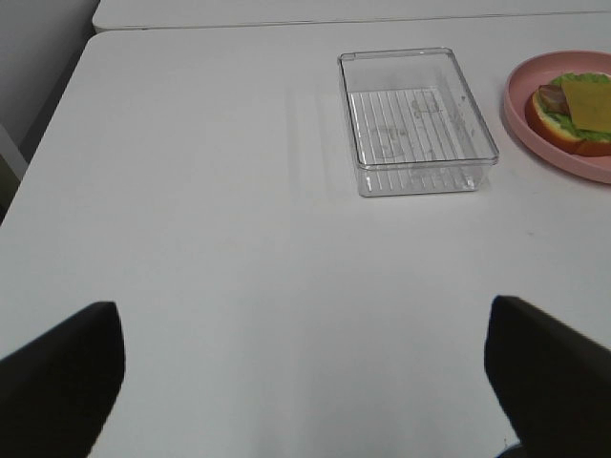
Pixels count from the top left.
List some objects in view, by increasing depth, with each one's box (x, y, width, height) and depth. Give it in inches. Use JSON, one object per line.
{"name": "sandwich with cheese", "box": [525, 73, 86, 83], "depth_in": 19.9}
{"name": "pink plate", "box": [504, 51, 107, 132], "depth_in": 22.6}

